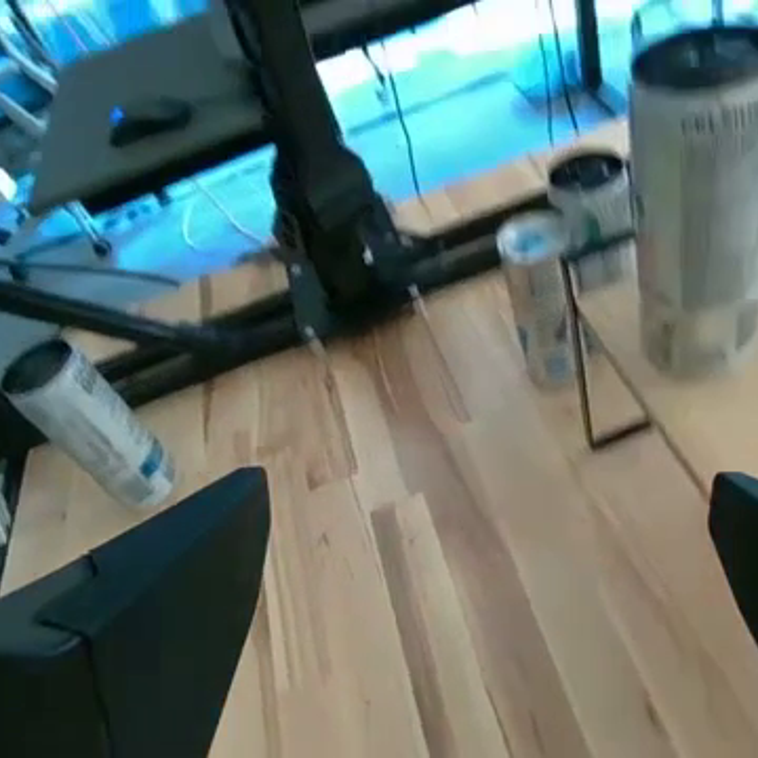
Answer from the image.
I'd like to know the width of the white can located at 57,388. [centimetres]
5.5 cm

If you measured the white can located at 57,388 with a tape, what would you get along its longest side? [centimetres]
15.7 cm

